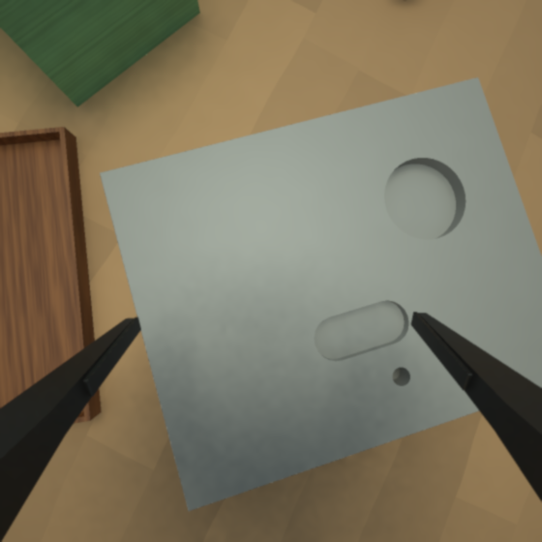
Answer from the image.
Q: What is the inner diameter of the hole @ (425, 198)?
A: 0.05 m.
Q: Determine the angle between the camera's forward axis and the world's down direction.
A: 5 deg.
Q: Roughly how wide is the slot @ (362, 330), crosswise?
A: 0.02 m.
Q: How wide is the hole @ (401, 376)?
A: 0.01 m.
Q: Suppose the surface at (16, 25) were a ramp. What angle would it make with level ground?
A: 90 deg.
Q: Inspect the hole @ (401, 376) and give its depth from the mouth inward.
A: 0.01 m.
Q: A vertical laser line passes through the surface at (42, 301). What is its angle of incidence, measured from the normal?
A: 0 deg.
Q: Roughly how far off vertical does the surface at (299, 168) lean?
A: 90 deg.
